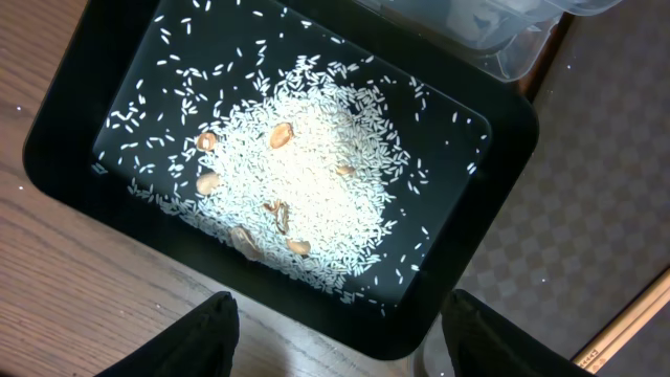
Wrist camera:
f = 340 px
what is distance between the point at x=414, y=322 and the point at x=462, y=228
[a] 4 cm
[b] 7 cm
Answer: [b] 7 cm
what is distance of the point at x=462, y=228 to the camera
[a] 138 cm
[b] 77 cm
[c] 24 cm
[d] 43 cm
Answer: [c] 24 cm
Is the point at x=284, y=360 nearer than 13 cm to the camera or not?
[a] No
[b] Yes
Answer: [a] No
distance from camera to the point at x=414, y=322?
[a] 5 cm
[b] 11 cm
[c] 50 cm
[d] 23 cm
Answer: [d] 23 cm
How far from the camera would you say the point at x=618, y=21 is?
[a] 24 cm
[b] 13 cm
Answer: [a] 24 cm
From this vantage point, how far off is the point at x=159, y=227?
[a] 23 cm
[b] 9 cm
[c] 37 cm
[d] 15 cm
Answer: [a] 23 cm
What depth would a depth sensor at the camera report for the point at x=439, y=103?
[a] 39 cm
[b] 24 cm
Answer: [b] 24 cm
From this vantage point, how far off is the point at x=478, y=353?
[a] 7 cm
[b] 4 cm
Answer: [a] 7 cm
